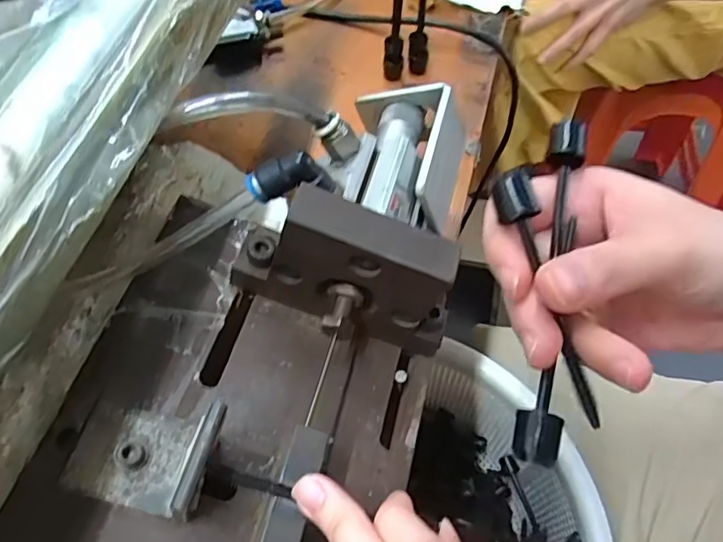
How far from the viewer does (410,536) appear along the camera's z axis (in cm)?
17.6

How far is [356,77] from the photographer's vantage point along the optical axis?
42.8 cm

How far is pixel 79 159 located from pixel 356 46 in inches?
12.17

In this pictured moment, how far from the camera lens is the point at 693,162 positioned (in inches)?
50.09

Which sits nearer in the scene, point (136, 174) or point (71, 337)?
point (71, 337)

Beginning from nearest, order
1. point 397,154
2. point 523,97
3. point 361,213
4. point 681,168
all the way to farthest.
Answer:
point 361,213
point 397,154
point 523,97
point 681,168

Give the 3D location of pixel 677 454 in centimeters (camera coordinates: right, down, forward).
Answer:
(23.0, 13.4, 40.4)

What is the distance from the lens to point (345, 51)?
442mm

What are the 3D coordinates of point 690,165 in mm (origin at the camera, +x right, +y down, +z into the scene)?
(765, -245, 1283)

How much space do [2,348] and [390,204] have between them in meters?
0.148

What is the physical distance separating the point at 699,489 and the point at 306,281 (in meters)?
0.332

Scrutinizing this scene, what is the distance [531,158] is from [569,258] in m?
0.664

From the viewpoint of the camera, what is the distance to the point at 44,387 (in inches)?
9.50

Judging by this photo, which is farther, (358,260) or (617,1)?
(617,1)

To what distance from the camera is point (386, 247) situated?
0.709ft

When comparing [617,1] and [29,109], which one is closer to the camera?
[29,109]

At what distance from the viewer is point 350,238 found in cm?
21.3

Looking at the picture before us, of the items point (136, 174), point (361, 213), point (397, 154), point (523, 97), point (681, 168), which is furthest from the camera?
point (681, 168)

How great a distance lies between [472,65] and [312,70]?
0.415 feet

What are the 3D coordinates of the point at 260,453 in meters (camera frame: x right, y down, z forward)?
(-0.043, 0.077, 0.237)

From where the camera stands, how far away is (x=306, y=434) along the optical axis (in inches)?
8.50

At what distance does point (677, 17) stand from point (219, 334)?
0.668 metres

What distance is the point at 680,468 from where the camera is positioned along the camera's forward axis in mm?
399
